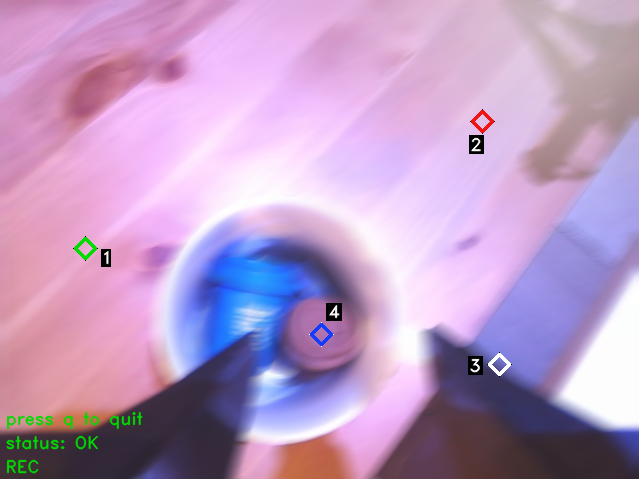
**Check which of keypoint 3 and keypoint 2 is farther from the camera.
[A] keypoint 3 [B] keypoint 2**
[A] keypoint 3

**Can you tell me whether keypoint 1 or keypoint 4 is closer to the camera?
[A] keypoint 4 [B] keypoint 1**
[A] keypoint 4

